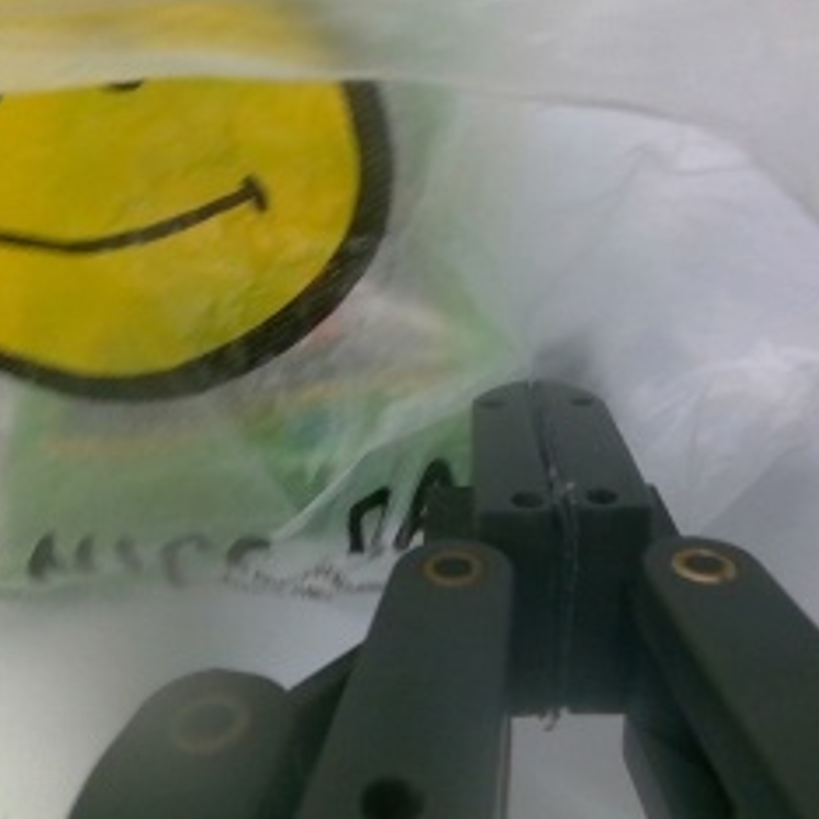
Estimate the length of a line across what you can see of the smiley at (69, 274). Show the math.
Real size: about 6.6 cm
Edge pixels: (50, 94), (83, 393)
Size in pixels = sqrt((83 - 50)^2 + (393 - 94)^2) = 301 px
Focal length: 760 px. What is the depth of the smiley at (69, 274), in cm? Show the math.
Distance from the camera = focal length * real size / size in pixels = 760 * 6.6 / 301 = 16.7 cm
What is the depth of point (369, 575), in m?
0.167
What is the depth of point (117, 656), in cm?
16.7
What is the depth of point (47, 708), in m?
0.161
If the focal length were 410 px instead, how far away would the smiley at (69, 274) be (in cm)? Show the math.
Distance from the camera = focal length * real size / size in pixels = 410 * 6.6 / 301 = 9.0 cm
